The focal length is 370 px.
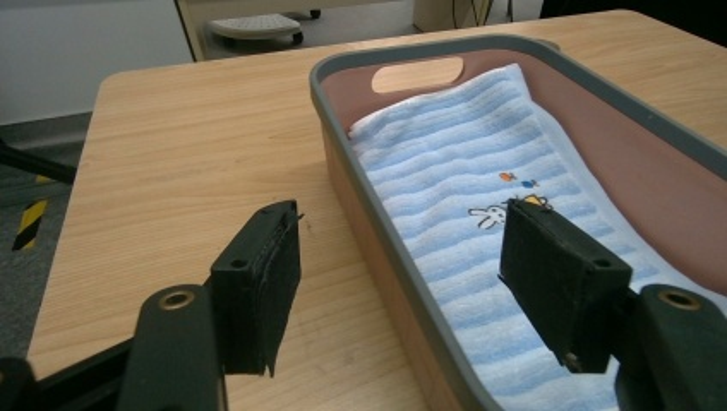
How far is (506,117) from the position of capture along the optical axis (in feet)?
0.981

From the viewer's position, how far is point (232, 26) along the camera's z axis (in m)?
1.724

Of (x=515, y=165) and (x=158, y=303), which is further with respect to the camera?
(x=515, y=165)

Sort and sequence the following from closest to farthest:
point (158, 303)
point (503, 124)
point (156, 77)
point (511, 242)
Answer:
point (158, 303) < point (511, 242) < point (503, 124) < point (156, 77)

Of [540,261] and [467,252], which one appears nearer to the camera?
[540,261]

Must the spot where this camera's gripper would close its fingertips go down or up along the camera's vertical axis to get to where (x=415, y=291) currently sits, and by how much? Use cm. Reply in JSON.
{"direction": "down", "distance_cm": 2.4}

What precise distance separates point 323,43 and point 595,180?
1.776 m

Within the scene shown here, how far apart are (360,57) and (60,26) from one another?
123.4cm

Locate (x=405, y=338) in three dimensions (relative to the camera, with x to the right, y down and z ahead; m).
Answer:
(0.022, 0.072, 0.201)

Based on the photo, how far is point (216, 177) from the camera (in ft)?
1.012

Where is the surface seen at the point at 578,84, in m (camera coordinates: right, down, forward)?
(0.156, -0.088, 0.269)

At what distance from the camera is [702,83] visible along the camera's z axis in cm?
44.2

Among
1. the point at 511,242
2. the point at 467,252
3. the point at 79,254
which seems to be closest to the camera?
the point at 511,242

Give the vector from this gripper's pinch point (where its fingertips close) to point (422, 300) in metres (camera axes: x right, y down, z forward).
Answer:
(0.011, 0.026, 0.019)

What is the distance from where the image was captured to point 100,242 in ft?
0.854

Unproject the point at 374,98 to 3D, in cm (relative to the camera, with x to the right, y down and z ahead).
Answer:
(0.9, -8.7, 30.3)

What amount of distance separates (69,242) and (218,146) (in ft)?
0.441

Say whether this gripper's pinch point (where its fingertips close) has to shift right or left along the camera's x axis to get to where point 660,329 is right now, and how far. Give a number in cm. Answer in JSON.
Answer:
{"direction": "right", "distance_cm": 3.6}

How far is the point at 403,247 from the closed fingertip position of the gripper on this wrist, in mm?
38

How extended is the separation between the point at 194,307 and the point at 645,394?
77mm

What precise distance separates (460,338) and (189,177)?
0.801 feet

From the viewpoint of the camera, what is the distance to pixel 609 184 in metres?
0.260

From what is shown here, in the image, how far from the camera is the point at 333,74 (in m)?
0.275

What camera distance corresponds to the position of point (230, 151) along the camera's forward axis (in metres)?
0.333

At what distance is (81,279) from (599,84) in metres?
0.370

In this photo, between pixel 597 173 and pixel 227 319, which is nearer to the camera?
pixel 227 319

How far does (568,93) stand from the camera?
278mm
